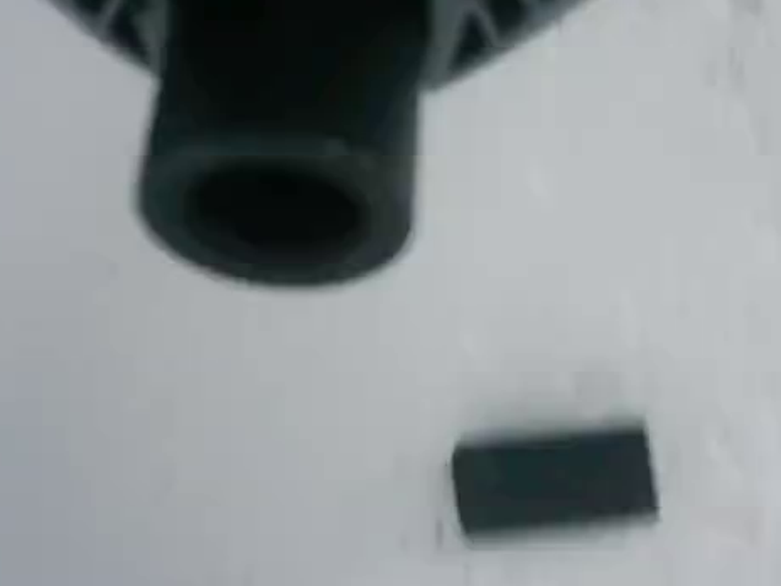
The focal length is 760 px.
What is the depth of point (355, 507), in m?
0.256
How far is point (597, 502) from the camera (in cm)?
25.8
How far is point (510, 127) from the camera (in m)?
0.282
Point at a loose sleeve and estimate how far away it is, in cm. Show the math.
Position in the image: (555, 485)
Edge pixels: (452, 492), (652, 469)
Apparent size = sqrt((652 - 452)^2 + (492 - 469)^2) = 201 px
Actual size ≈ 6.8 cm
Depth = focal length * actual size / apparent size = 760 * 6.8 / 201 = 25.7 cm
